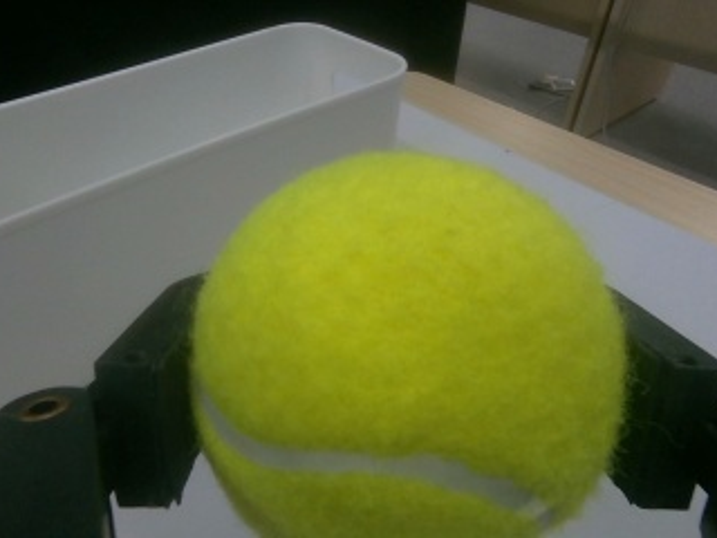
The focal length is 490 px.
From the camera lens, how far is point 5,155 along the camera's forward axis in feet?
0.709

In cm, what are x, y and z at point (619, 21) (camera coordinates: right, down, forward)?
(75.2, -71.5, 142.3)

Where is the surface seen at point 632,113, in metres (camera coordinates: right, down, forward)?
(1.024, -0.582, 1.846)

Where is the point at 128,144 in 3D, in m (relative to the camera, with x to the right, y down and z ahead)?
(-0.121, -0.065, 0.251)

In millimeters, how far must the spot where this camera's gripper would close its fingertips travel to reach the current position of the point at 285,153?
119

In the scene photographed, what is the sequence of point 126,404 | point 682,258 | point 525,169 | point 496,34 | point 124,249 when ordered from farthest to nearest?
1. point 496,34
2. point 525,169
3. point 682,258
4. point 124,249
5. point 126,404

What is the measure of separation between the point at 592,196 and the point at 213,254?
248mm

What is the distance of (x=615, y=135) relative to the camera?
5.682 feet

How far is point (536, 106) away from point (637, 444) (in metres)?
2.031

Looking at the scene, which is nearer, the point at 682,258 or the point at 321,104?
the point at 321,104

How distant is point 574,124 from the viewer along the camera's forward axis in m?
1.637

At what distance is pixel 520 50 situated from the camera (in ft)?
7.524

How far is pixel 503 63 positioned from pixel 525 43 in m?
0.274

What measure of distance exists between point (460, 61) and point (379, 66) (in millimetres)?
2175

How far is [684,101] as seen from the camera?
1907 mm

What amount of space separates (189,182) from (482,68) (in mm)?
2231

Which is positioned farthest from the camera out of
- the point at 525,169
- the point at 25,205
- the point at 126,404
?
the point at 525,169

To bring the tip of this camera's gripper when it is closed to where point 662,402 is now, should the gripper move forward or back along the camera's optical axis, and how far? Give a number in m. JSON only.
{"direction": "back", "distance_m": 0.040}

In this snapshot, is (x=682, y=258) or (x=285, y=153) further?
(x=682, y=258)

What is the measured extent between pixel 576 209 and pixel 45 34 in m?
1.031

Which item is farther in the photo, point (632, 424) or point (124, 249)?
point (124, 249)

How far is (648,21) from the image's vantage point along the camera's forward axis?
1.391m

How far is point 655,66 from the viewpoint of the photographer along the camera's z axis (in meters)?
1.760

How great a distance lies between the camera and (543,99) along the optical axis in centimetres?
193.1

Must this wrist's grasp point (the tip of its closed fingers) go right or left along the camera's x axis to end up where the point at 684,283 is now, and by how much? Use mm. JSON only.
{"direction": "right", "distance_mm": 170}

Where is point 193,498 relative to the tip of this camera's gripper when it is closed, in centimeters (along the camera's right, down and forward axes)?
(-6.7, 7.9, 6.8)

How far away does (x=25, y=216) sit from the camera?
153 mm
